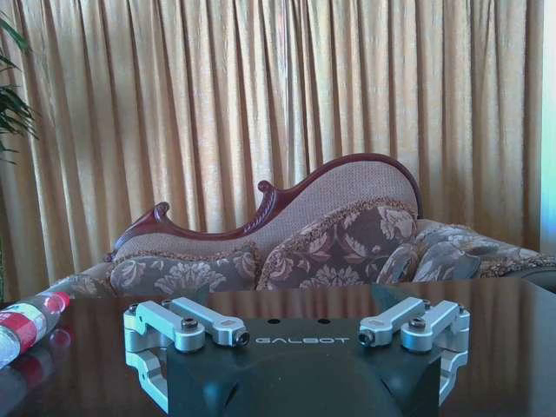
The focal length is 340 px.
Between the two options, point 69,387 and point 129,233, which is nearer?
point 69,387

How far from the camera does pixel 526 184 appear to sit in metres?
2.247

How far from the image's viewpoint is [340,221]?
59.95 inches

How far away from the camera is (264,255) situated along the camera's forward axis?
65.14 inches

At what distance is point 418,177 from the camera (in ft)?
7.560

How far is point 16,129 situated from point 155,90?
856 millimetres

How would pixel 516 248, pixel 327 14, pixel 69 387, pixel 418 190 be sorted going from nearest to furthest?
1. pixel 69 387
2. pixel 516 248
3. pixel 418 190
4. pixel 327 14

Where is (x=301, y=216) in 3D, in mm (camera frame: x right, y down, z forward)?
(139, 32, 1731)

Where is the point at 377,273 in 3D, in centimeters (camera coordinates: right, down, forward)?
(44.2, 27.0, 146.0)

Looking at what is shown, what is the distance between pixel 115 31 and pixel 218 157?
106.5cm

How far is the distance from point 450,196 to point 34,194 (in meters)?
2.892

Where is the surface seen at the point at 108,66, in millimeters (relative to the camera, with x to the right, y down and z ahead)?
(-1112, -963, 2252)

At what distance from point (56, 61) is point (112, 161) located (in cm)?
74.5

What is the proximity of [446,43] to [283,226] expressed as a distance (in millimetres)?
1667

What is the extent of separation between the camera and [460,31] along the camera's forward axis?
7.223ft

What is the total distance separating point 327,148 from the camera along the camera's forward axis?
2.318 m

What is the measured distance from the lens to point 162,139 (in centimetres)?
230.1

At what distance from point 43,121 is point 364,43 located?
2.223 m

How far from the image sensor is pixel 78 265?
2.392 metres

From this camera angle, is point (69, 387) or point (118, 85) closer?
point (69, 387)

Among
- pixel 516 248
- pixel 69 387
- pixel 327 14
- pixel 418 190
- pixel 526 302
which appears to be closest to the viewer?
pixel 69 387

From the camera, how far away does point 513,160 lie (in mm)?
2254
